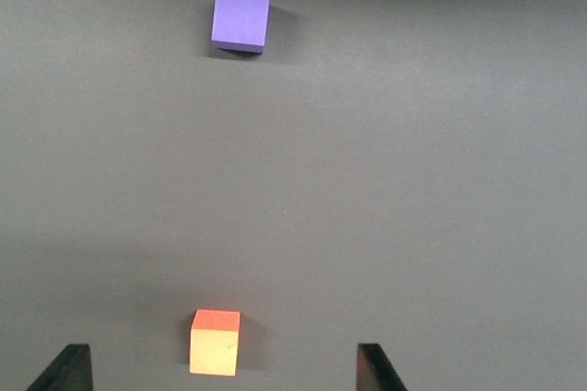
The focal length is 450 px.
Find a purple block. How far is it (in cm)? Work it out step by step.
Position in the image: (240, 11)
Opposite edges: (214, 17), (267, 22)
Size in the image = √((267 − 214)² + (22 − 17)²) = 53 px
True size ≈ 6.0 cm
Distance from the camera = focal length × true size ÷ size in the image = 450 × 6.0 ÷ 53 = 50.9 cm
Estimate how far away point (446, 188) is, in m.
0.60
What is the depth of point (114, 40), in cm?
57.6
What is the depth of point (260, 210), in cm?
60.9
